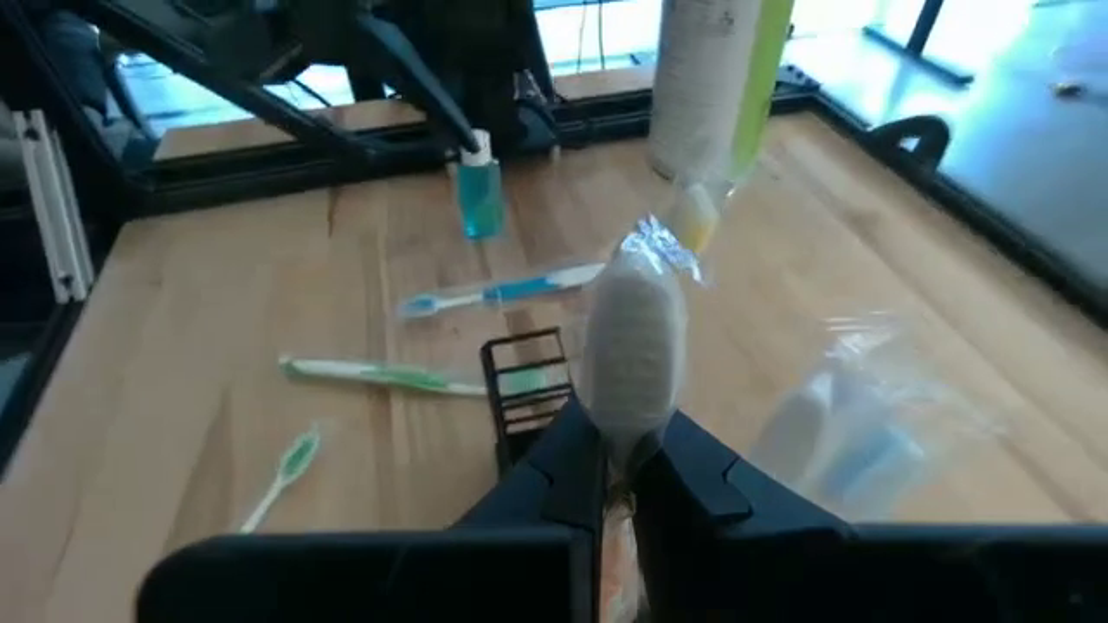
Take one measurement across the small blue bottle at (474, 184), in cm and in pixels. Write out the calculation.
True size ≈ 3.5 cm
Edges: (457, 187), (500, 180)
Size in the image = √((500 - 457)² + (187 - 180)²) = 44 px
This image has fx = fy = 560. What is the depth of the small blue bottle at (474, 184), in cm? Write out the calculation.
Distance from the camera = focal length × true size / size in the image = 560 × 3.5 / 44 = 44.5 cm
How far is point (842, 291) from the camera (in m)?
0.43
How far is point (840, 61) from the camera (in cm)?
276.3
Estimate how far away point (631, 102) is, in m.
0.63
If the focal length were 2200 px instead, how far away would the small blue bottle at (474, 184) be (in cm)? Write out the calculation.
Distance from the camera = focal length × true size / size in the image = 2200 × 3.5 / 44 = 175.0 cm
